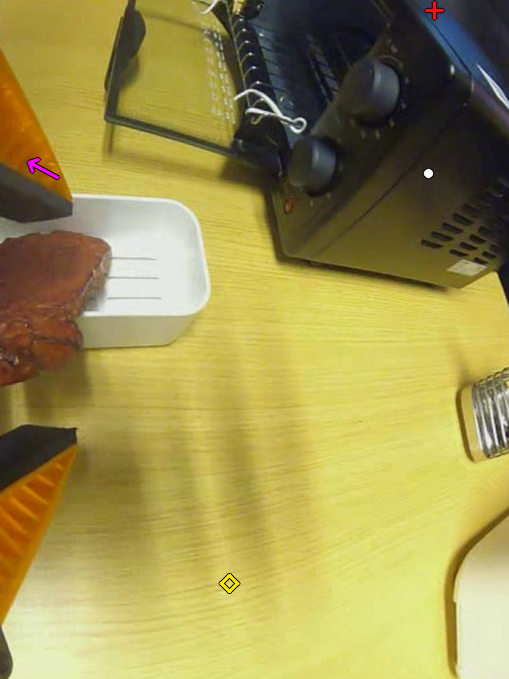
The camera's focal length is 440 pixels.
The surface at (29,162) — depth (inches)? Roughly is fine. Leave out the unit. 4
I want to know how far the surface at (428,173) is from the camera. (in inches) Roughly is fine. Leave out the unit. 9
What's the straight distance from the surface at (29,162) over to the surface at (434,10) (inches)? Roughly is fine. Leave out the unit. 12
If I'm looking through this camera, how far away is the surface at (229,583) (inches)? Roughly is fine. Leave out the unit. 8
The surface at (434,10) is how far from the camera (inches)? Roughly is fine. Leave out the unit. 8
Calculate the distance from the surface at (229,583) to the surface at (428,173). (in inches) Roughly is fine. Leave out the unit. 10
